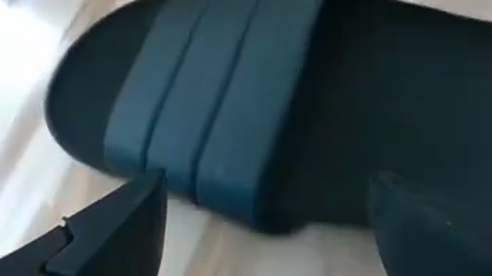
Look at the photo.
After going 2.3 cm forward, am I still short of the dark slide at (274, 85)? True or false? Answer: true
